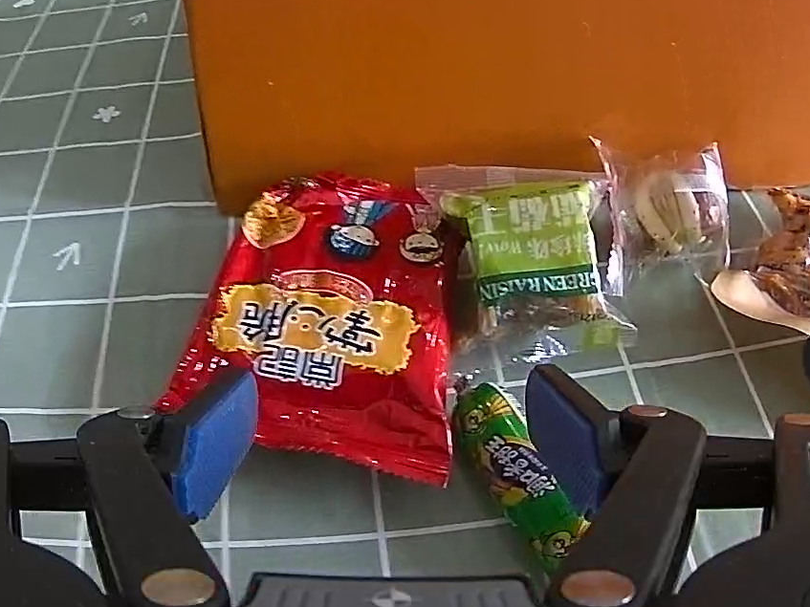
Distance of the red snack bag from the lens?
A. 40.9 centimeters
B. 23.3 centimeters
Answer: B
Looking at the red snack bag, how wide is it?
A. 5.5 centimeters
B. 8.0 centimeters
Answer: B
